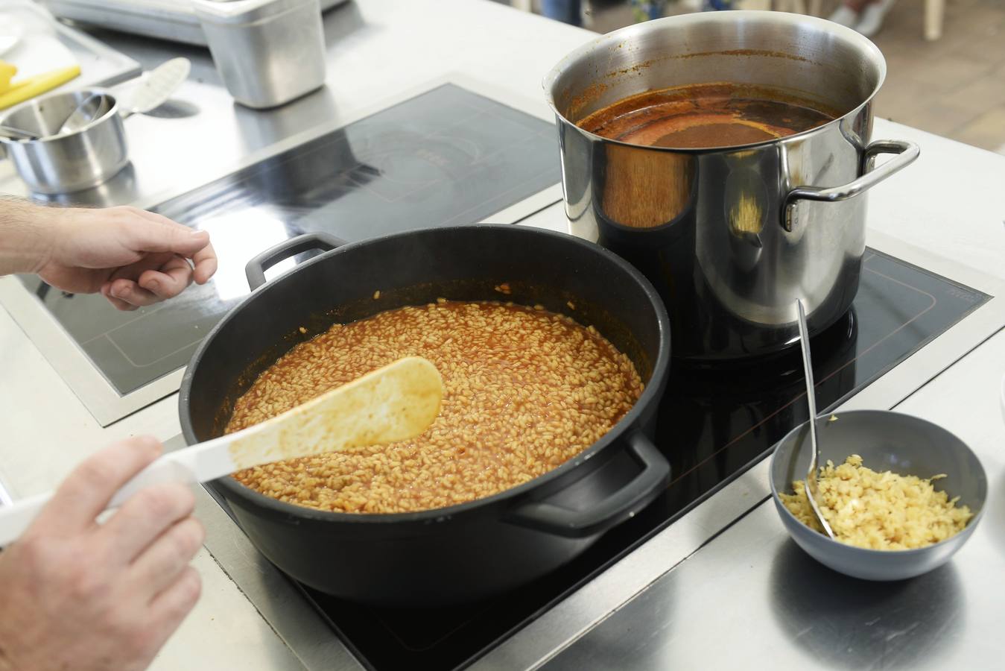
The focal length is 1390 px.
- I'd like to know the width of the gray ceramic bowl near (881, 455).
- 0.15 m
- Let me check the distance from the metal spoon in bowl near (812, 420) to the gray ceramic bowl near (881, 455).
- 0.06 m
